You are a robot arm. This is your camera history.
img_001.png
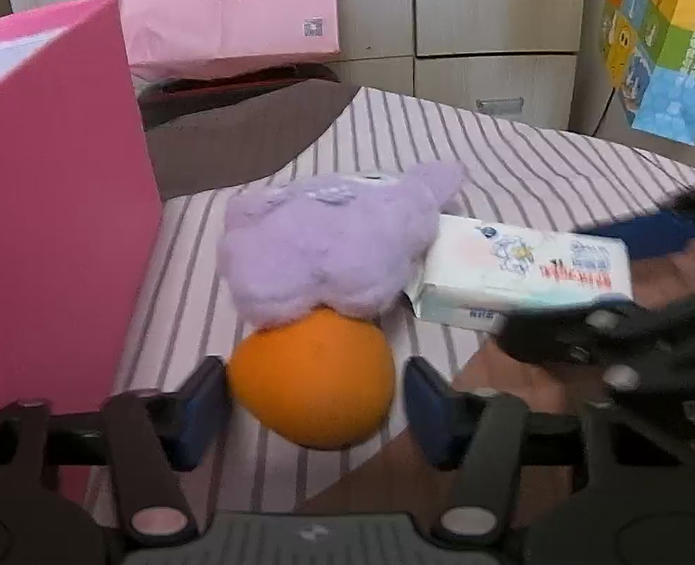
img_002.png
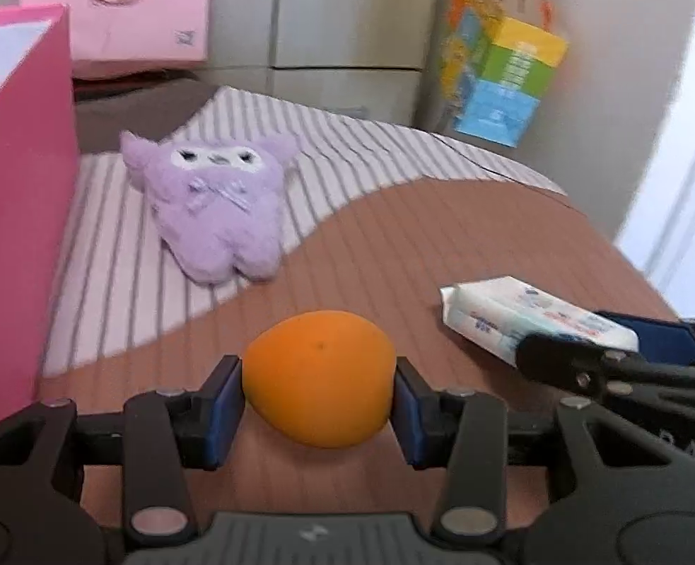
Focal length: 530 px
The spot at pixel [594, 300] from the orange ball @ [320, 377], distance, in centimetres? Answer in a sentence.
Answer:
The real-world distance between the spot at pixel [594, 300] and the orange ball @ [320, 377] is approximately 22.3 centimeters.
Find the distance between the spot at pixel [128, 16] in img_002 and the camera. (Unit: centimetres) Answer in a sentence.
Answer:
The depth at the spot at pixel [128, 16] in img_002 is 69.6 centimeters.
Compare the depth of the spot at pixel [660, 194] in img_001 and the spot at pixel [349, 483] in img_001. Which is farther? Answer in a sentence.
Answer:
Ranking the spot at pixel [660, 194] in img_001 and the spot at pixel [349, 483] in img_001 by depth, the farther comes out as the spot at pixel [660, 194] in img_001.
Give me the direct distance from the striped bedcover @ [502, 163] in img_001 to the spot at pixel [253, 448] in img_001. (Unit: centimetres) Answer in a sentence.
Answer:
In the real scene, the striped bedcover @ [502, 163] in img_001 and the spot at pixel [253, 448] in img_001 are separated by 22.3 centimeters, point to point.
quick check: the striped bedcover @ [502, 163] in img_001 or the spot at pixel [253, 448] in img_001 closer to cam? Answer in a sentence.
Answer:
Between the striped bedcover @ [502, 163] in img_001 and the spot at pixel [253, 448] in img_001, the one more in the foreground is the spot at pixel [253, 448] in img_001.
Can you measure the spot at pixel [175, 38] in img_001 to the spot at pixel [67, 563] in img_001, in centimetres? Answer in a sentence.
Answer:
Going straight from the spot at pixel [175, 38] in img_001 to the spot at pixel [67, 563] in img_001 covers 74.6 centimeters.
